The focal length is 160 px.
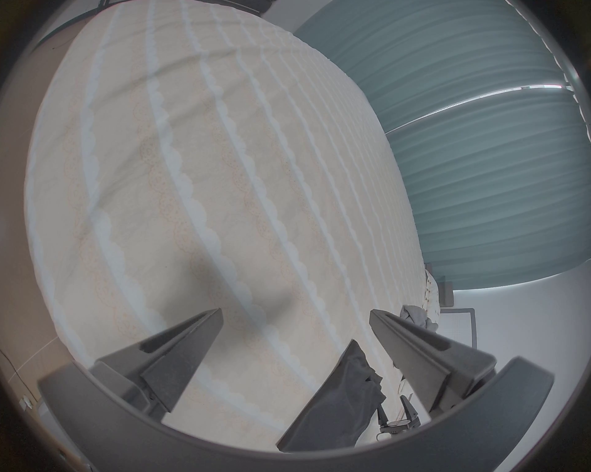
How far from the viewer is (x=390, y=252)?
18.01 inches

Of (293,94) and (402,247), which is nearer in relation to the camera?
(293,94)

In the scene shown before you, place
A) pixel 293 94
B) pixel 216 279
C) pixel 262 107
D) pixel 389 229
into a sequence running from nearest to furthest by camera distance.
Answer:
1. pixel 216 279
2. pixel 262 107
3. pixel 293 94
4. pixel 389 229

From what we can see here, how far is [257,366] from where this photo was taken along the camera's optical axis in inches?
5.45

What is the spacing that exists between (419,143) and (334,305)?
1517mm

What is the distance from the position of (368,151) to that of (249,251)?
1.792ft

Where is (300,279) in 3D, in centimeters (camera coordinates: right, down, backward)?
(0.6, 5.5, -19.7)

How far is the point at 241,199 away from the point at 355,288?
0.248 metres

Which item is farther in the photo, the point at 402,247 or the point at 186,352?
the point at 402,247

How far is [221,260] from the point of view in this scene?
0.138m

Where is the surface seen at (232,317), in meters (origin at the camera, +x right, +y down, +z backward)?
(-0.059, 0.076, -0.135)

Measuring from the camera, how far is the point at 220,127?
0.150 metres

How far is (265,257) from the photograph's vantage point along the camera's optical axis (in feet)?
0.556

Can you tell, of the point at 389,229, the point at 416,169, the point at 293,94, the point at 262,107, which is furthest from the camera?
the point at 416,169

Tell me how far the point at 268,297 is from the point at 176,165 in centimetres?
15.9

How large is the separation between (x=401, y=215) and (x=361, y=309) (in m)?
0.596

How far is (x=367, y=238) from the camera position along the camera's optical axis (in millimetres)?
346

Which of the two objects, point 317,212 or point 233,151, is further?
point 317,212

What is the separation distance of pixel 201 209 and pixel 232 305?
9.2cm

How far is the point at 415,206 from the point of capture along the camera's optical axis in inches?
49.38

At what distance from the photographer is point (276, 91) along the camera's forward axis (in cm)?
21.8

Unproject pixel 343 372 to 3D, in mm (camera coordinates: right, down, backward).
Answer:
(78, 224, -208)

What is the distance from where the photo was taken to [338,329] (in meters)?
0.234
